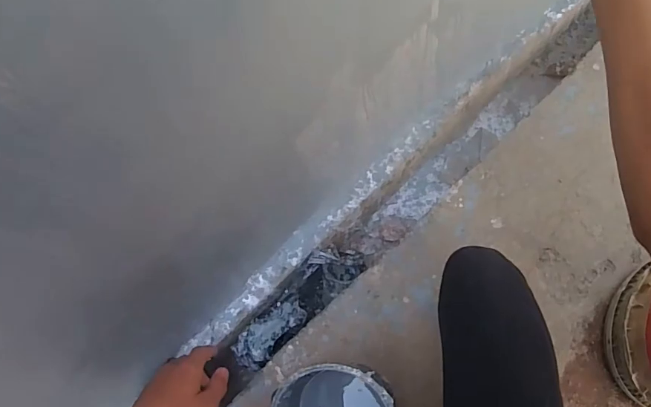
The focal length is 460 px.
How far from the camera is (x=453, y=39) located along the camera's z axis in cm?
78.8

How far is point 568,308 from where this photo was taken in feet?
2.430

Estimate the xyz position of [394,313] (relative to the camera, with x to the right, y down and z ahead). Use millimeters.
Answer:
(124, 203, 815)

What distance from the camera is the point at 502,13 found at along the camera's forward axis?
0.843 m

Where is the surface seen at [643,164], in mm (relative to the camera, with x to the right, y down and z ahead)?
(205, -26, 243)

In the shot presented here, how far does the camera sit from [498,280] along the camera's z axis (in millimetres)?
579

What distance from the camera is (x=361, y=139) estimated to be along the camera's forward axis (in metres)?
0.828

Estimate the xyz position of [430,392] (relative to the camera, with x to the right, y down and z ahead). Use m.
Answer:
(0.180, 0.347, 0.764)

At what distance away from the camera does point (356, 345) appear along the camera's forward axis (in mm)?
803

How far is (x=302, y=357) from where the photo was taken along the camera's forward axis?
814 millimetres

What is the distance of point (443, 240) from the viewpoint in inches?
32.92

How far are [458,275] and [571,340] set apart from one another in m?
0.317

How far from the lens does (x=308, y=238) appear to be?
0.887m
